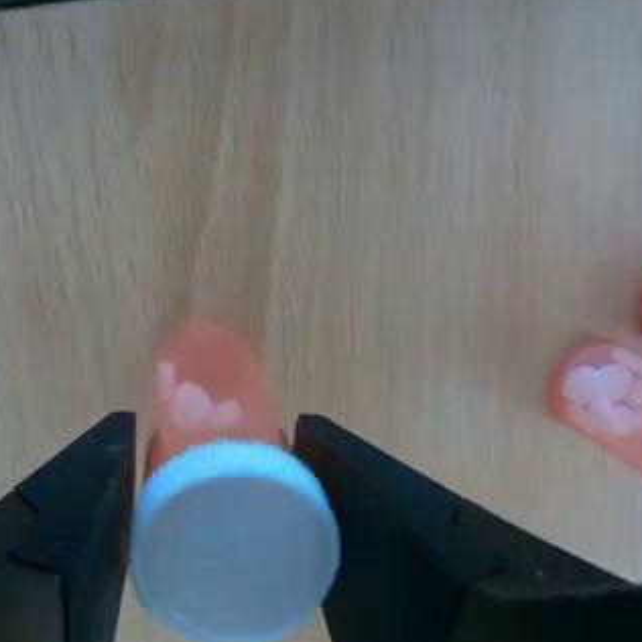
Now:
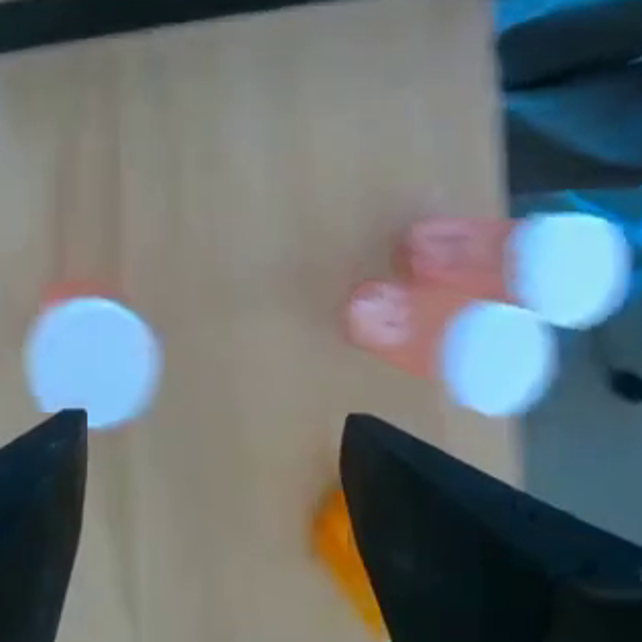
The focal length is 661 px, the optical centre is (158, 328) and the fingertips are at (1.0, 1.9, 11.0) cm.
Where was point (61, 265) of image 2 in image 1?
[184, 297]
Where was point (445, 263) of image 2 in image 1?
out of view
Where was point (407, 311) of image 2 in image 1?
out of view
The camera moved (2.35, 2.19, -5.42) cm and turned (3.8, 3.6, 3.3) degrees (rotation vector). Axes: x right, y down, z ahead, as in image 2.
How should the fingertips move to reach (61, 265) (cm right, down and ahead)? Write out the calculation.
Same point in image 1: (184, 297)
Lens distortion: small
Corrected for the turn = (184, 297) rotated by (-3.8, -3.6, -3.3) degrees = (142, 341)
Shift in x = 142 - 61 = 81 px
Pixels from centre = 142 - 158 = -16 px
Depth = (focal length * move right - pixels from centre * move ahead) / shift = (661 * 2.35 - (-16) * (-5.42)) / 81 = (1553.35 - 86.72) / 81 = 1466.63 / 81 = 18.1 cm
Right of the camera = (x - centre x) * depth / focal length = (61 - 158) * 18.1 / 661 = -2.7 cm
Down from the camera = (y - centre y) * depth / focal length = (265 - 328) * 18.1 / 661 = -1.7 cm
From the fingertips = (right, down, depth) - fingertips = (-2.7, -1.7, 18.1) - (1.0, 1.9, 11.0) = (-3.7, -3.6, 7.1) cm
Between the fingers? no
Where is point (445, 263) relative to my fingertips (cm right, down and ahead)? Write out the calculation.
Same point in image 1: out of view, so can't triangulate
Depth: about 18.8 cm
Right of the camera = (x - centre x) * depth / focal length = (445 - 158) * 18.8 / 661 = 8.2 cm
Down from the camera = (y - centre y) * depth / focal length = (263 - 328) * 18.8 / 661 = -1.8 cm
From the fingertips = (right, down, depth) - fingertips = (8.2, -1.8, 18.8) - (1.0, 1.9, 11.0) = (7.2, -3.7, 7.8) cm
Between the fingers? no
